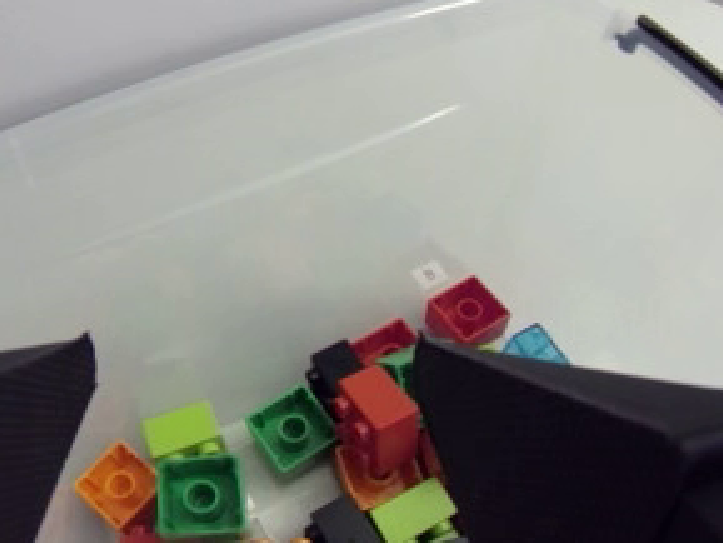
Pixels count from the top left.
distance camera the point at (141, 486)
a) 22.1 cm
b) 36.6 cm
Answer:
a
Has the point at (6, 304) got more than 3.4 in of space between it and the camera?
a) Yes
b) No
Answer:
a
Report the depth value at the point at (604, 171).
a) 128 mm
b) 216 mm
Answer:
b
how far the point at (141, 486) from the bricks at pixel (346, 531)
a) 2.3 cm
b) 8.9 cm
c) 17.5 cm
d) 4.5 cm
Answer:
b
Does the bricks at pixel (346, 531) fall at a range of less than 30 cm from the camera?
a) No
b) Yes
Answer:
b
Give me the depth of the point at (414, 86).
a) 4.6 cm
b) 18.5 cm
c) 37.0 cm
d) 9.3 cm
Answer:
b
